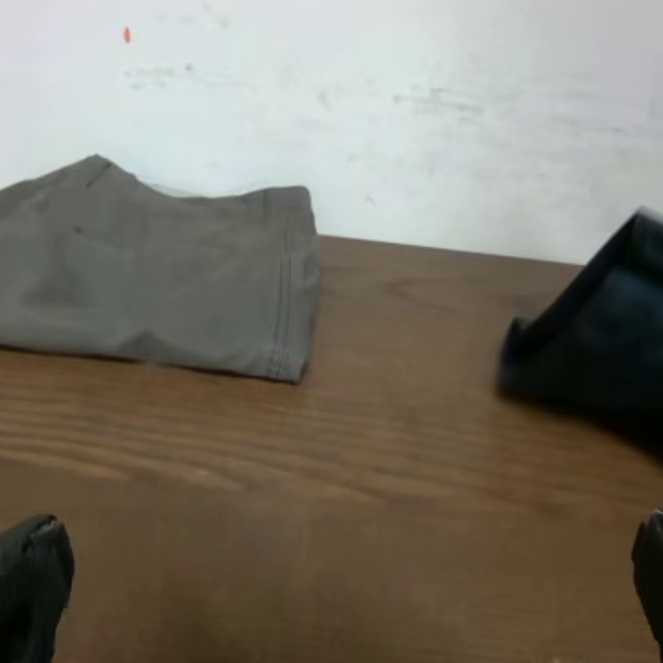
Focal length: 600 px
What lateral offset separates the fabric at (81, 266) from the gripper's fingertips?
With respect to the gripper tips, the lateral displacement of the fabric at (81, 266) is 19.5 centimeters left.
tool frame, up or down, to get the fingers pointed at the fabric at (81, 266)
For pointing at the fabric at (81, 266), the required vertical shift in the end effector's frame is down.
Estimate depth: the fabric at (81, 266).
The fabric at (81, 266) has a depth from the camera of 42.7 centimeters.
